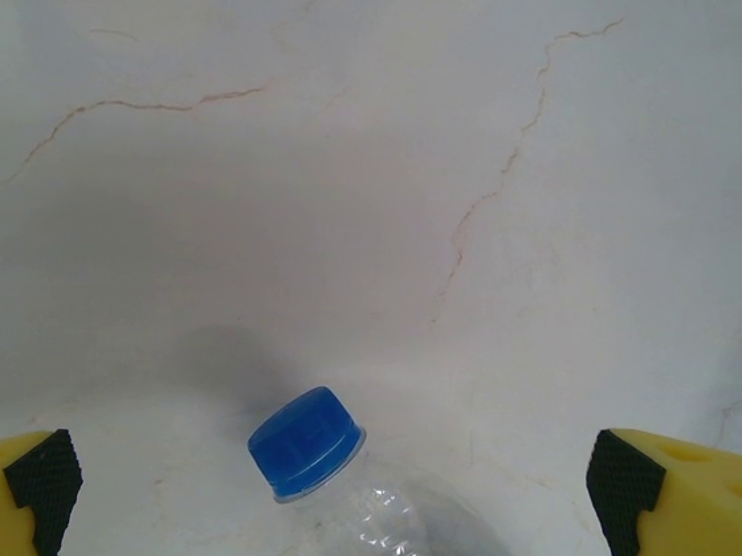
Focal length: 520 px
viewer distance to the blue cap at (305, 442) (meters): 0.140
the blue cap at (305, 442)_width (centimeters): 2.9
